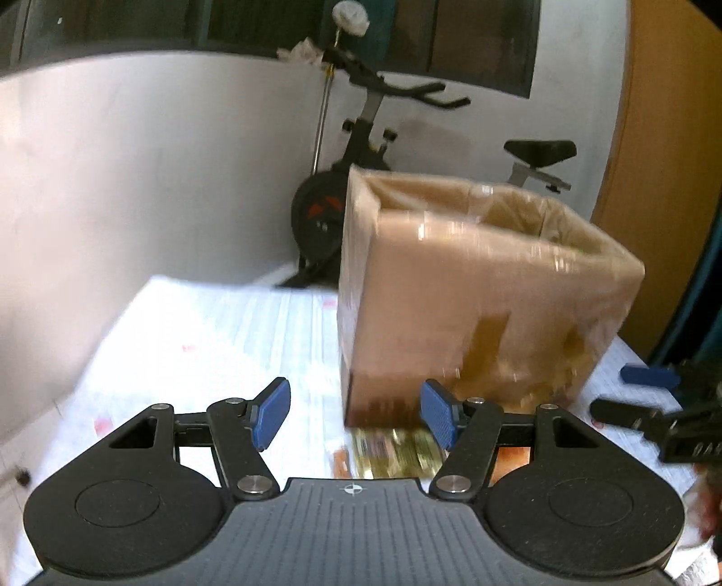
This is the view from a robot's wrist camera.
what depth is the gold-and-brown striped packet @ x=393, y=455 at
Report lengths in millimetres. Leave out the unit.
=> 294
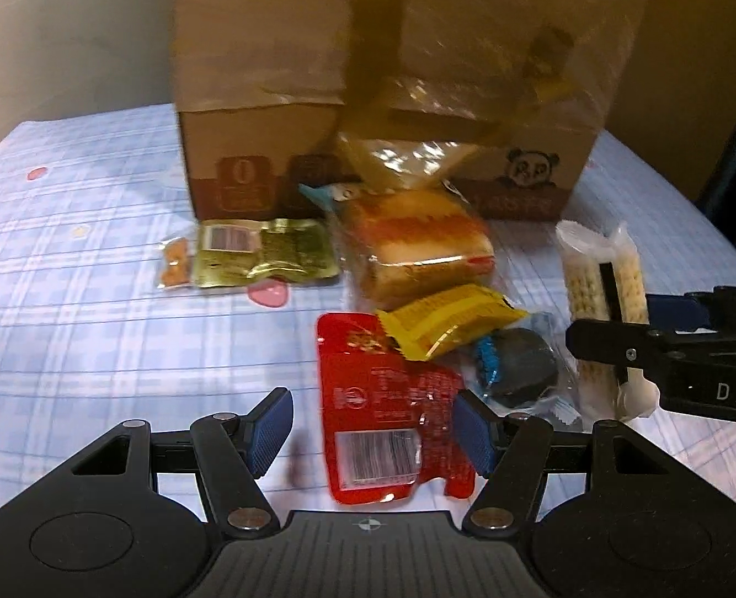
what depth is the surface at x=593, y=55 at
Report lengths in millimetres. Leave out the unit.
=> 201
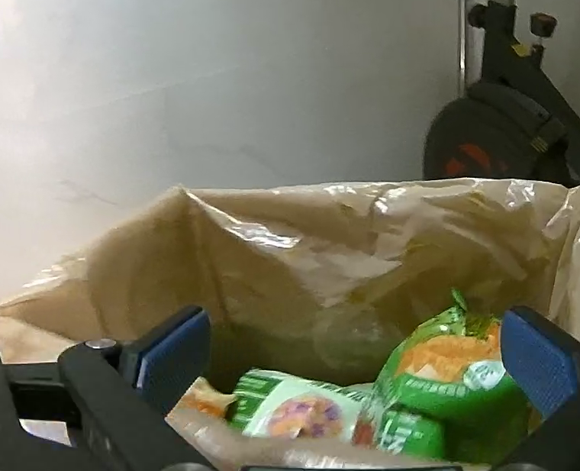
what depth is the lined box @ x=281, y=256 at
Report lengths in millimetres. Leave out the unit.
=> 379
